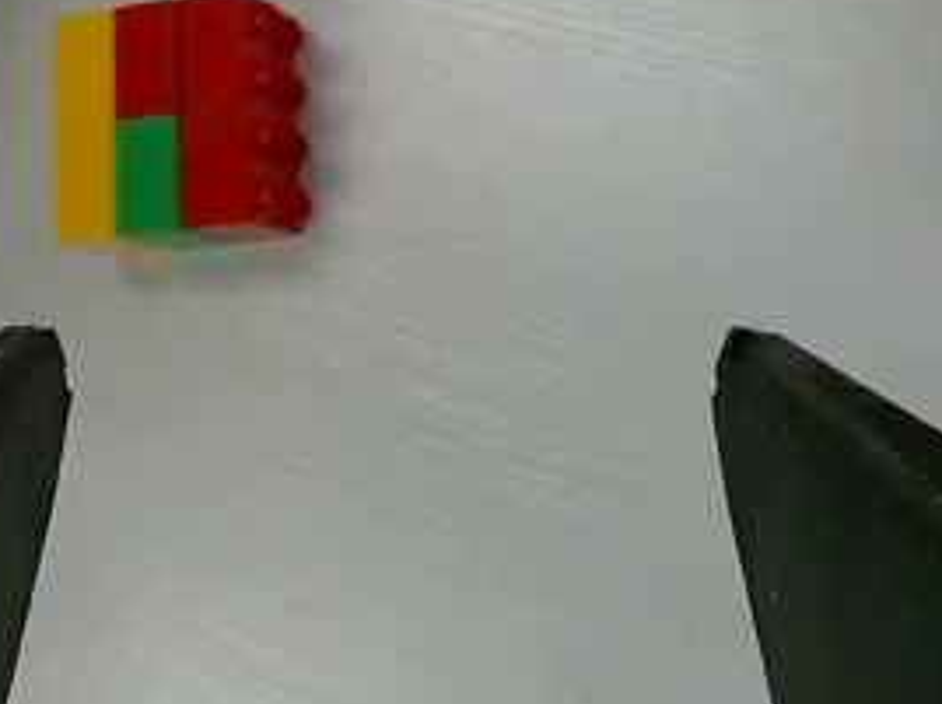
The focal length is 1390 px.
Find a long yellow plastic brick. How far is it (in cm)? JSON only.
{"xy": [89, 33], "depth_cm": 38.0}
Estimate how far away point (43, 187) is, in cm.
41.2
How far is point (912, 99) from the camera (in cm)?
32.9
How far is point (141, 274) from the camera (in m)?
0.40
